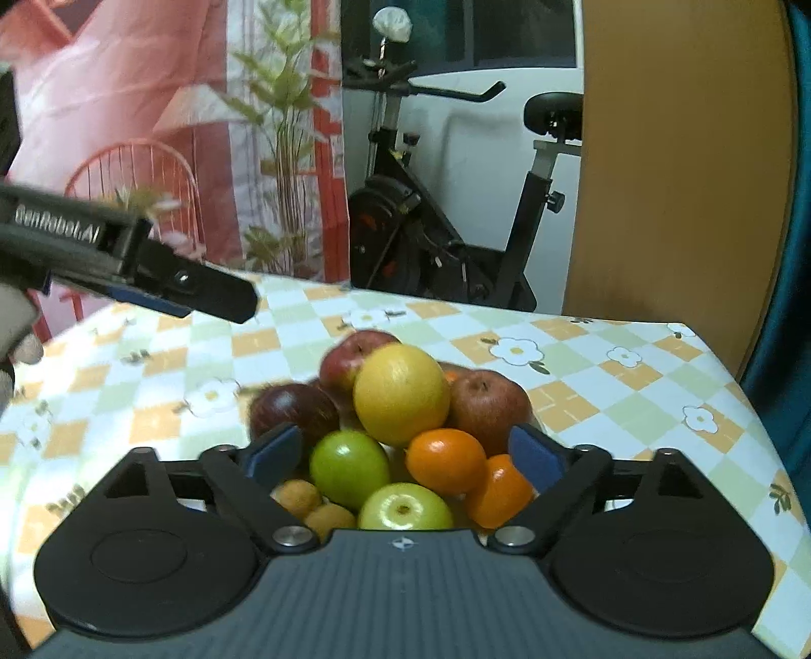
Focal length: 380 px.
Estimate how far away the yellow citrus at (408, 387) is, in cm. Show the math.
Real span ≈ 5.5 cm
Edge pixels: (357, 416), (443, 369)
Apparent span = √((443 − 357)² + (416 − 369)²) = 98 px
Depth = focal length × real span / apparent span = 380 × 5.5 / 98 = 21.3 cm
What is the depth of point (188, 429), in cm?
27.6
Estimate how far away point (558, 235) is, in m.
1.099
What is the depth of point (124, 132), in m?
0.667
